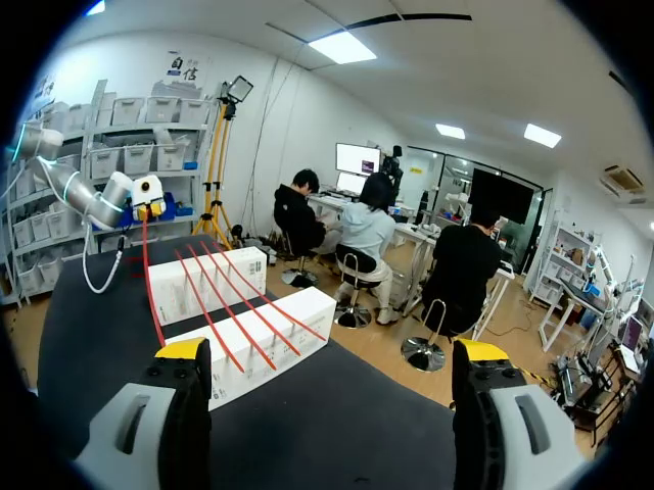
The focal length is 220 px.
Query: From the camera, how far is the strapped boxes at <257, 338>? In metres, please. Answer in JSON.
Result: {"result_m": 0.25}
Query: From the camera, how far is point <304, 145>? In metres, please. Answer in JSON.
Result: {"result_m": 2.94}
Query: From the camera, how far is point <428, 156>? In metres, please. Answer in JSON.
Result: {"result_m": 5.16}
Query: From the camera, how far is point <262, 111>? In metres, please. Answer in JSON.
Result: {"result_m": 2.22}
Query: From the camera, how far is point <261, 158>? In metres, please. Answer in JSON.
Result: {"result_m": 2.50}
